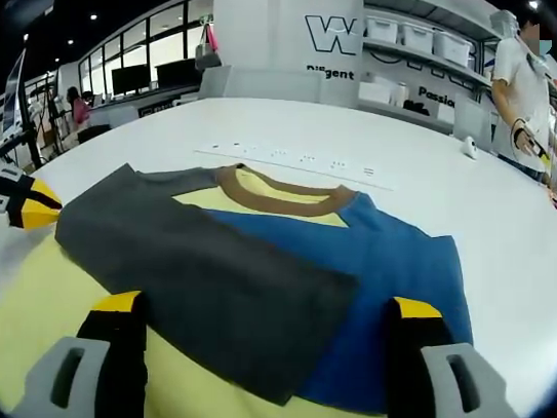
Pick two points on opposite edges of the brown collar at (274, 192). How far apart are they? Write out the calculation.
Physical span ~ 12.9 cm
Edge pixels: (216, 180), (342, 207)
Span in pixels = sqrt((342 - 216)**2 + (207 - 180)**2) = 129 px
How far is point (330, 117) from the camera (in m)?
0.54
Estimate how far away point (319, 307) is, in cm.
10.6
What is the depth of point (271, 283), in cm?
12.0
